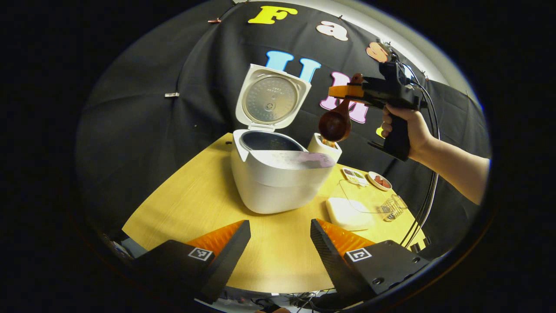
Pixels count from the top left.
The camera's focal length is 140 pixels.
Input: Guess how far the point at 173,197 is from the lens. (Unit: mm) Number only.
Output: 279
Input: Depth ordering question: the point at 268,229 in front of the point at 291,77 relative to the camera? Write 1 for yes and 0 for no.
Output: 1
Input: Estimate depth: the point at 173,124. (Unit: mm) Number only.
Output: 648
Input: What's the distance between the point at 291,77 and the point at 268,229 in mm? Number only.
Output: 518
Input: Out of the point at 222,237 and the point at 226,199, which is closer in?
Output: point at 222,237
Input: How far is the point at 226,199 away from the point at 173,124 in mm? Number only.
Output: 688
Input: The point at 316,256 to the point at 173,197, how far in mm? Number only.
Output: 399
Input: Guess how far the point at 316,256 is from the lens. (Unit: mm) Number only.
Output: 244
